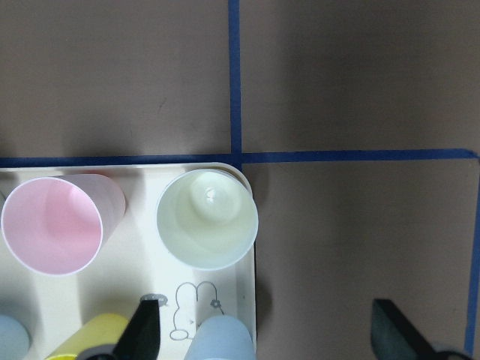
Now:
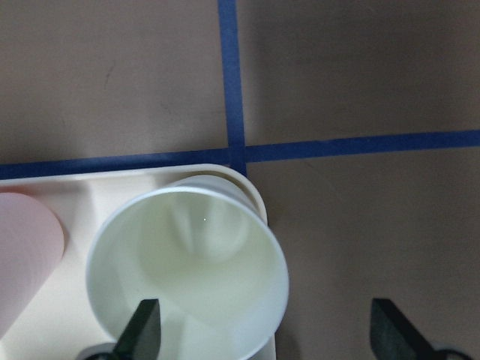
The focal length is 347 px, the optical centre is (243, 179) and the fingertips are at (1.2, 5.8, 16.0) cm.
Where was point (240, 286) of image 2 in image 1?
[234, 235]
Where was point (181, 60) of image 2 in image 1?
[205, 99]
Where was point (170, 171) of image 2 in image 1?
[195, 165]
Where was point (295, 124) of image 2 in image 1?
[273, 141]
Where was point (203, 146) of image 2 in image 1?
[215, 152]
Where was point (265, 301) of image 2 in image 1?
[244, 240]
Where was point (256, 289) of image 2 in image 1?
[241, 236]
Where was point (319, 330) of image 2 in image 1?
[285, 276]
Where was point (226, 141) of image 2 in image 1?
[229, 149]
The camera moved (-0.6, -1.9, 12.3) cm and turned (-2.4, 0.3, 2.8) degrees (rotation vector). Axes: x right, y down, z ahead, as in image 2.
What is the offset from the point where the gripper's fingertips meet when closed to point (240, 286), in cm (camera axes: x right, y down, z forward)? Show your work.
Same point in image 1: (234, 235)
Lens distortion: small
With the camera's turn undone = (234, 235) rotated by (2.4, -0.3, -2.8) degrees = (235, 221)
Shift in y = 221 − 286 = -65 px
Pixels from centre = 221 − 179 = 42 px
Depth = (focal length × move down − pixels from centre × move ahead) / shift = (347 × (-1.9) − 42 × 12.3) / (-65) = (-659.3 − 516.6) / (-65) = -1175.9 / (-65) = 18.1 cm
Right of the camera = (x − centre x) × depth / focal length = (240 − 243) × 18.1 / 347 = -0.2 cm
Down from the camera = (y − centre y) × depth / focal length = (286 − 179) × 18.1 / 347 = 5.6 cm
From the fingertips = (right, down, depth) − fingertips = (-0.2, 5.6, 18.1) − (1.2, 5.8, 16.0) = (-1.4, -0.2, 2.1) cm
Between the fingers? no
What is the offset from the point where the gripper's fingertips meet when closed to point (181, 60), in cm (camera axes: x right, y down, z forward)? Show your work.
Same point in image 1: (205, 99)
Lens distortion: small
With the camera's turn undone = (205, 99) rotated by (2.4, -0.3, -2.8) degrees = (198, 86)
Shift in y = 86 − 60 = 26 px
Pixels from centre = 86 − 179 = -93 px
Depth = (focal length × move down − pixels from centre × move ahead) / shift = (347 × (-1.9) − (-93) × 12.3) / 26 = (-659.3 − (-1143.9)) / 26 = 484.6 / 26 = 18.6 cm
Right of the camera = (x − centre x) × depth / focal length = (181 − 243) × 18.6 / 347 = -3.3 cm
Down from the camera = (y − centre y) × depth / focal length = (60 − 179) × 18.6 / 347 = -6.4 cm
From the fingertips = (right, down, depth) − fingertips = (-3.3, -6.4, 18.6) − (1.2, 5.8, 16.0) = (-4.5, -12.2, 2.6) cm
Between the fingers? no
